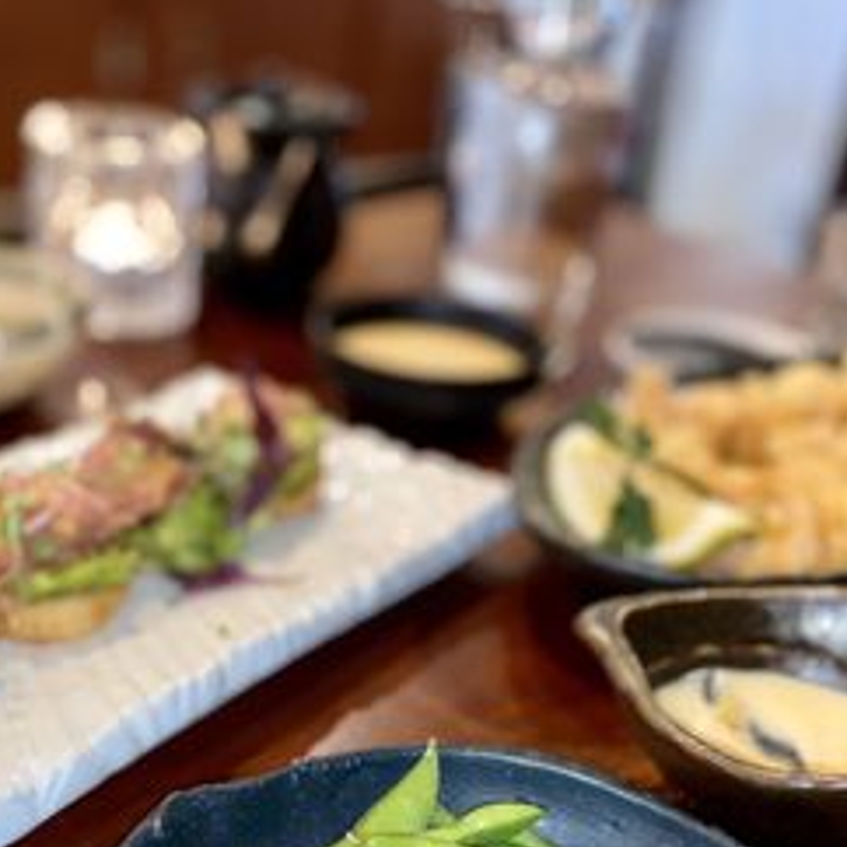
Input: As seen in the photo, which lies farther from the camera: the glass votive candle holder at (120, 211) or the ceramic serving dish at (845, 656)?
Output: the glass votive candle holder
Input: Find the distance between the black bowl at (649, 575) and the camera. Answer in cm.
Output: 68.0 centimetres
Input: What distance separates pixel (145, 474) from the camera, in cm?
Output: 68.1 centimetres
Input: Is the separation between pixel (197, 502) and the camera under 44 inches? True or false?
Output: true
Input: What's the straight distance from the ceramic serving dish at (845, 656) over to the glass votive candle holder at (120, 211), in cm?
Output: 37.0 centimetres
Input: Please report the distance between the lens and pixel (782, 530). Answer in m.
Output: 0.711 metres
